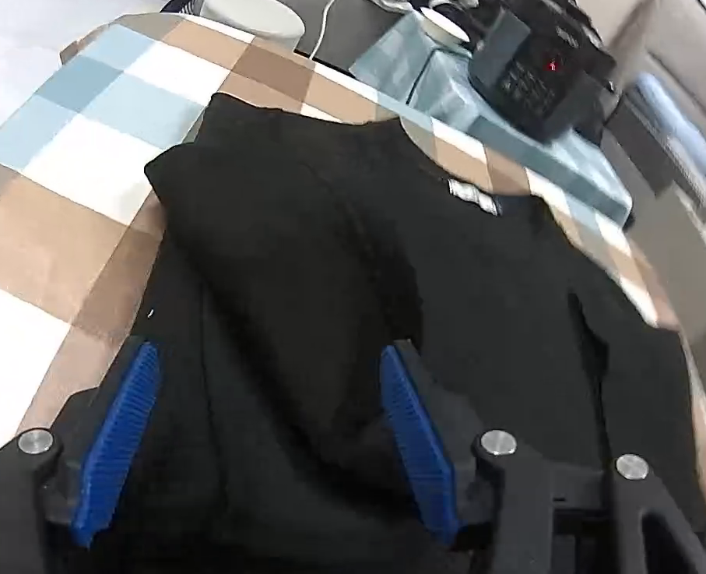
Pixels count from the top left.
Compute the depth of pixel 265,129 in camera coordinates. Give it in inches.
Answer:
The camera is 11.4 inches from pixel 265,129.
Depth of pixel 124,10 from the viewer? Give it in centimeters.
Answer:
It's roughly 131.2 centimeters from the lens.
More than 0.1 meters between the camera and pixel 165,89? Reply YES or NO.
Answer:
YES
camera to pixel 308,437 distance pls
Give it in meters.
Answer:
About 0.171 meters from the camera.
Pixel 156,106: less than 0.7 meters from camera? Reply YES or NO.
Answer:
YES
